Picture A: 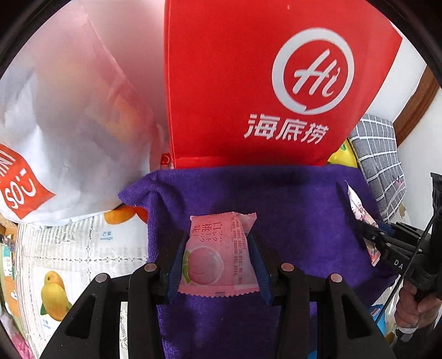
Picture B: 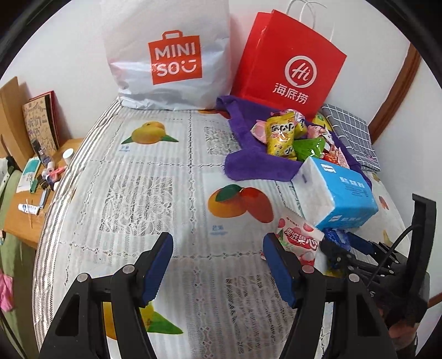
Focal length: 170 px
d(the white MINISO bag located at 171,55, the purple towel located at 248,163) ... 0.232 m.
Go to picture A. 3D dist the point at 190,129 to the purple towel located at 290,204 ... 0.148 m.
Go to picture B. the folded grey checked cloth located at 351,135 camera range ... 0.438 m.
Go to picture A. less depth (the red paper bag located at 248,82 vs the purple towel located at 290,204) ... The red paper bag.
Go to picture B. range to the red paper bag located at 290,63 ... 0.264 m.
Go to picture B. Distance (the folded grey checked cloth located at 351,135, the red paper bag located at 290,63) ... 0.366 m.
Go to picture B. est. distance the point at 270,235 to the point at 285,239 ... 0.070 m.
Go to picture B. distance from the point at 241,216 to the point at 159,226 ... 0.089 m.
